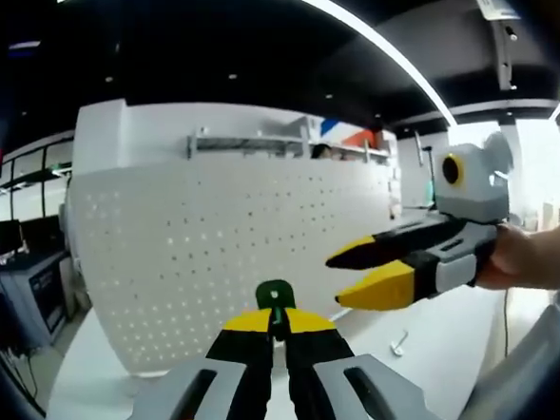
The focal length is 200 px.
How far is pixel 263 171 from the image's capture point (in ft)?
1.090

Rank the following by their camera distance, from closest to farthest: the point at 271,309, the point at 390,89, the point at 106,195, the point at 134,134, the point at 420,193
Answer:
the point at 271,309, the point at 106,195, the point at 134,134, the point at 390,89, the point at 420,193

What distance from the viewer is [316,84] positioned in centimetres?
253.6

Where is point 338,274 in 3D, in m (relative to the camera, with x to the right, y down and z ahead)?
(0.134, 0.145, 0.429)

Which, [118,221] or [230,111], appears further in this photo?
[230,111]

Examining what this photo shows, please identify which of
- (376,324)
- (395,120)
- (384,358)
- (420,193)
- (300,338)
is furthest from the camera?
(420,193)

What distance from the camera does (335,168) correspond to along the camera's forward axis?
0.414 metres

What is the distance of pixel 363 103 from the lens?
123.39 inches

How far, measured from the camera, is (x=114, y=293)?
8.31 inches

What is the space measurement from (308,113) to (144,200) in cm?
363.4

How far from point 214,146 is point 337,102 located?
223.2 centimetres

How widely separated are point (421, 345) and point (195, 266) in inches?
17.76

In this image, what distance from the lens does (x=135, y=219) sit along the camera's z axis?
0.234m

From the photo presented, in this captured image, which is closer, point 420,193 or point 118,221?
point 118,221

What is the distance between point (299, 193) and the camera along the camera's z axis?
36.9 centimetres

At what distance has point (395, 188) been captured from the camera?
425.5cm

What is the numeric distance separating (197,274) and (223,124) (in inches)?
112.84

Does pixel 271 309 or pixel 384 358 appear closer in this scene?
pixel 271 309

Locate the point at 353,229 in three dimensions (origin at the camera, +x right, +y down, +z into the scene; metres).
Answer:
(0.170, 0.045, 0.446)

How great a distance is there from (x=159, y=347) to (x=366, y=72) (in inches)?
133.68

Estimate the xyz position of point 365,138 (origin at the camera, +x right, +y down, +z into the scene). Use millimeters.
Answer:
(2024, -1698, 4266)

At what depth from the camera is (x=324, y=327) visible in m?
0.078

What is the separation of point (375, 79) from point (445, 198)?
3351mm
